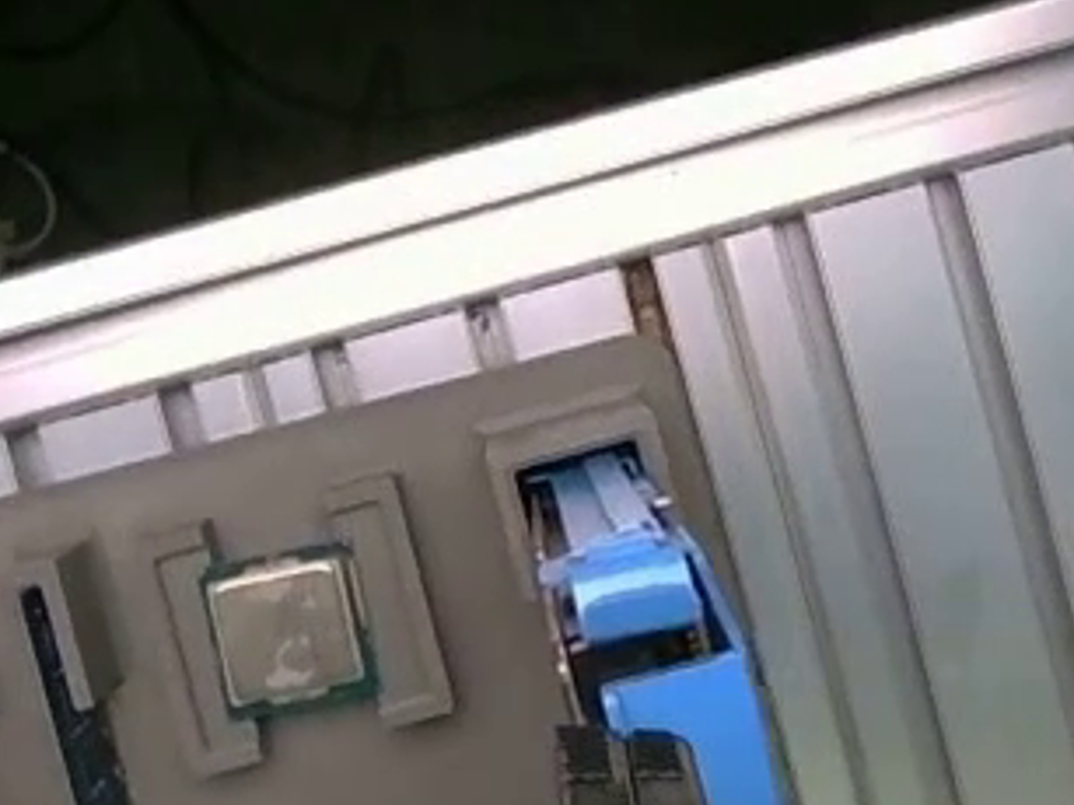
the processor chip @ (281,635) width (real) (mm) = 34
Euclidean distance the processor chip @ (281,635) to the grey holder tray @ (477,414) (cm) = 6.9
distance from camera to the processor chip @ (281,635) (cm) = 32.5
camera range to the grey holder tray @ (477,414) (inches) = 13.4
